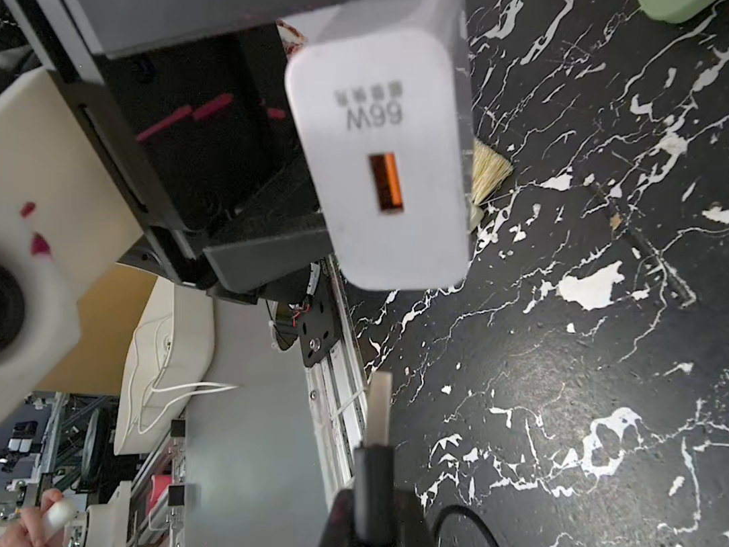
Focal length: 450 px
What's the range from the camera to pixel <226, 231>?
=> roughly 14.4 centimeters
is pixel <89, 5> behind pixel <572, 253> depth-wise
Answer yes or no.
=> no
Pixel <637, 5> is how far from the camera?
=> roughly 27.8 centimeters
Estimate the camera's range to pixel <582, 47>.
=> roughly 30.7 centimeters
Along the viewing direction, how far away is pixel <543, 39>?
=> roughly 33.7 centimeters
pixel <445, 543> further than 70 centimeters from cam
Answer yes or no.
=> no
